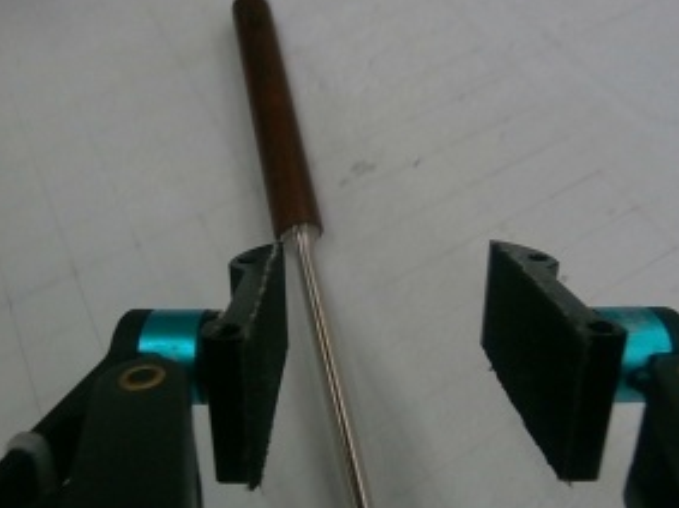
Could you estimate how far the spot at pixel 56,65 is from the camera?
0.226 m

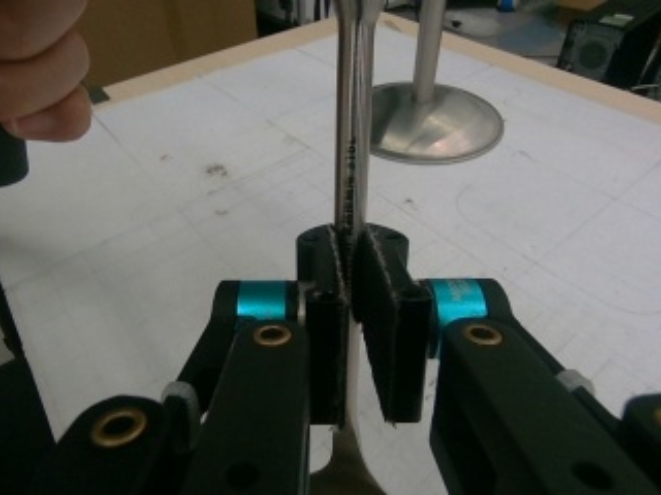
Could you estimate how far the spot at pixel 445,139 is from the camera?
0.382 m

